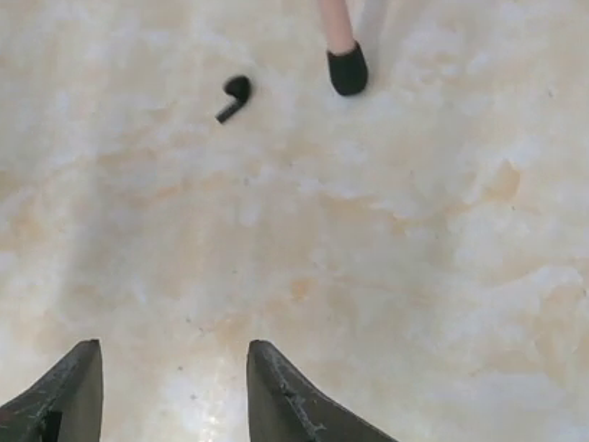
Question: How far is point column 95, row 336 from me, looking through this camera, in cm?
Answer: Approximately 39.0cm.

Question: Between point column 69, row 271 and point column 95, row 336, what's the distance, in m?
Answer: ~0.052m

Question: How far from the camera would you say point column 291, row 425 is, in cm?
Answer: The camera is 9.2cm from point column 291, row 425.

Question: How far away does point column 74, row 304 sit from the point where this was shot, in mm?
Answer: It's 402mm away.

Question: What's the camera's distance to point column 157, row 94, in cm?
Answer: Depth: 41.6cm.

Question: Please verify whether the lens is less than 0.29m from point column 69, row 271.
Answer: No.

